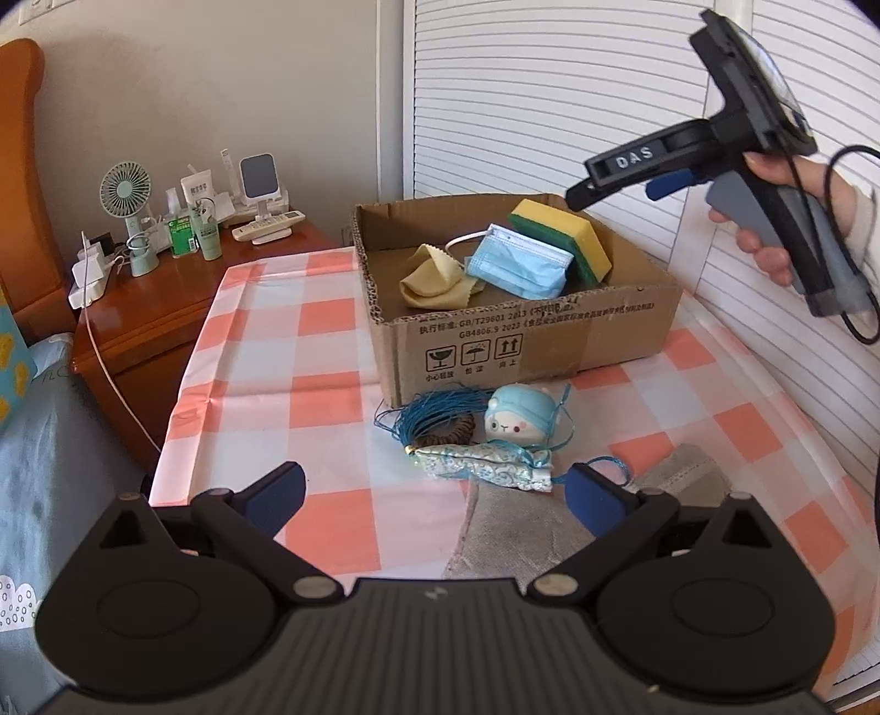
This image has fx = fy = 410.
After a 180-degree roll of the camera about its lens axis, is the wooden nightstand at pixel (x=148, y=321) pictured to the right or left of the blue mask at pixel (x=523, y=267)?
A) left
B) right
Answer: B
Which border of the frame, right or left, lies nearest the wooden nightstand at pixel (x=148, y=321)?
A) right
B) left
Answer: B
With fake shallow focus locked on the nearest part of the scene, which of the small plush at pixel (x=521, y=416) or the blue mask at pixel (x=523, y=267) would look softer?
A) the blue mask
B) the small plush
Answer: A
